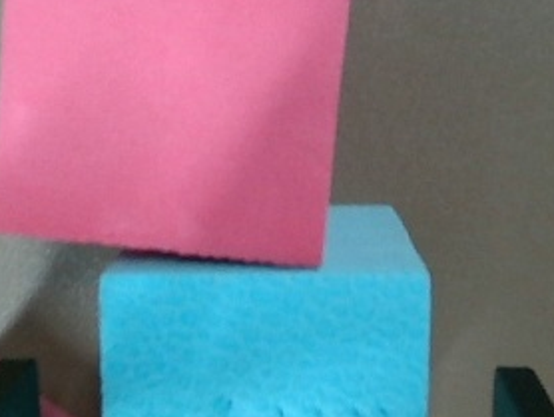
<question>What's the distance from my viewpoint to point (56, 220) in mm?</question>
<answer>approximately 139 millimetres</answer>
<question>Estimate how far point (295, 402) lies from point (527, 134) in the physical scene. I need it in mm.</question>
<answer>approximately 95 millimetres</answer>
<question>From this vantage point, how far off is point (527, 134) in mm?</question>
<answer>approximately 194 millimetres</answer>
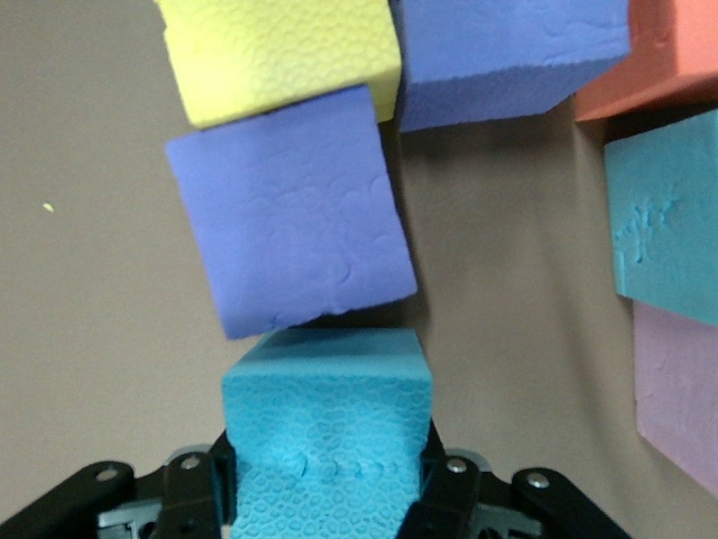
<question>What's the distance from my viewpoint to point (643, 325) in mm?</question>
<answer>approximately 175 millimetres</answer>
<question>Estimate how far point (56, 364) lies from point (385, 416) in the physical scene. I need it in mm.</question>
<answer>approximately 158 millimetres</answer>
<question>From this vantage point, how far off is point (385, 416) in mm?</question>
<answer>approximately 120 millimetres</answer>
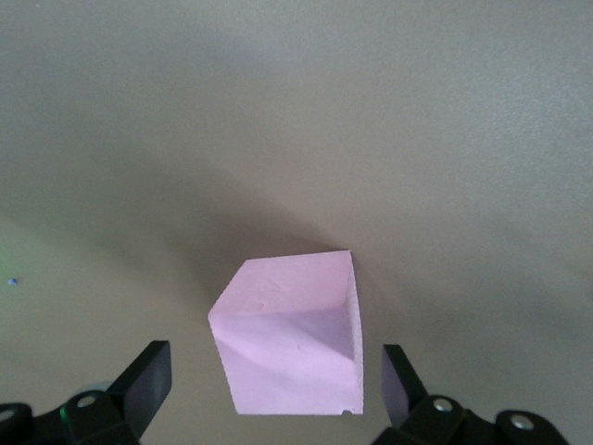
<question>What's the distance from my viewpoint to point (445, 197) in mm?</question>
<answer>approximately 187 millimetres</answer>
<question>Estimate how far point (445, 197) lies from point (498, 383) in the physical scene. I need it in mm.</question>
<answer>approximately 126 millimetres</answer>
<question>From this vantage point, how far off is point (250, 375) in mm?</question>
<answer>approximately 170 millimetres</answer>
